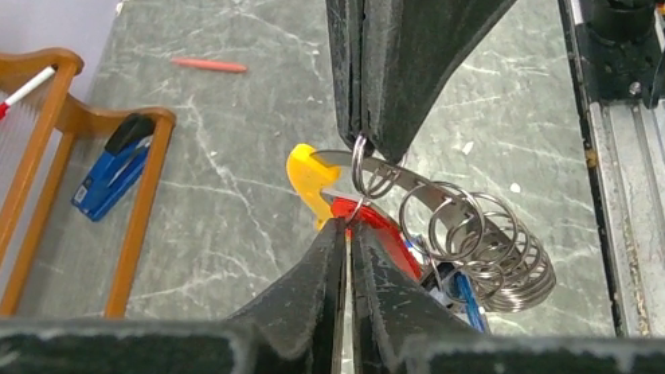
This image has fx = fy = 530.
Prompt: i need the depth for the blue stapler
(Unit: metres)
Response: around 0.692 meters

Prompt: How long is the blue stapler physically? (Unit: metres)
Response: around 0.152 meters

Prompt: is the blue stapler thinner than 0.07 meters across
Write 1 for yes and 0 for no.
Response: 1

